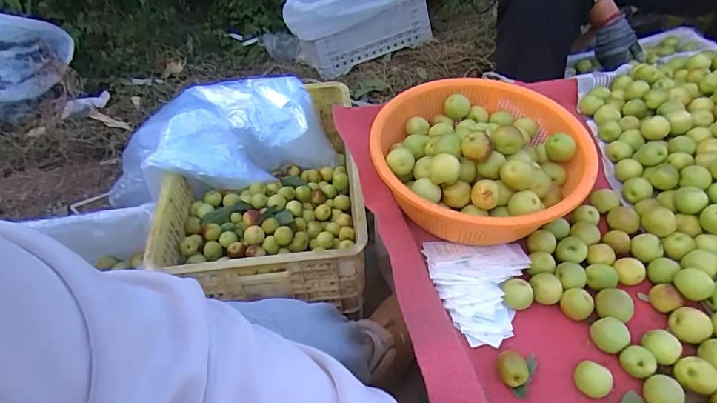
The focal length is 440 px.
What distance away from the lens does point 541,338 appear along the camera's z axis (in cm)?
47.7

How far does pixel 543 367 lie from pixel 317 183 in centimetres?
62.6

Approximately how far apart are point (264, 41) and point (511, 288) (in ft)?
5.143

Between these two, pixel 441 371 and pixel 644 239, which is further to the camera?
pixel 644 239

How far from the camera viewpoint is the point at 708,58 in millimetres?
759

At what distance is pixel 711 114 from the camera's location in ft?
2.079

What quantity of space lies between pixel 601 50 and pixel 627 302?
2.429ft

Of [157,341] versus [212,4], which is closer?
[157,341]

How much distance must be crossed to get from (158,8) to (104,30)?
19.7 cm

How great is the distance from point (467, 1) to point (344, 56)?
688mm

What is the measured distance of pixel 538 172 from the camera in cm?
50.6

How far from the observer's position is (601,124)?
67.3cm

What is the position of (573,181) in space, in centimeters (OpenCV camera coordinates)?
(25.7, -2.4, 53.1)

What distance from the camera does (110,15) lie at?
1465mm

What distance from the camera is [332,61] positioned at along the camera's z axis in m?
1.553

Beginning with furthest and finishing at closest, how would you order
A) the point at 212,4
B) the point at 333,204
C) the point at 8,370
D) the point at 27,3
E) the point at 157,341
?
the point at 212,4
the point at 27,3
the point at 333,204
the point at 157,341
the point at 8,370

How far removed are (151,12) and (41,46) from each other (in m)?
0.360

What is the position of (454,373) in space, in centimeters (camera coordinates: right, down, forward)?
(9.1, 16.3, 42.1)

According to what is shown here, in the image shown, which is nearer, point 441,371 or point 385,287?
point 441,371

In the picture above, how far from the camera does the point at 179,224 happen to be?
0.809m

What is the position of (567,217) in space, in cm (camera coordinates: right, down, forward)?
(26.4, 2.0, 55.9)

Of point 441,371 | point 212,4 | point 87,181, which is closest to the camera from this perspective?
point 441,371

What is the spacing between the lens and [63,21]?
143.7cm
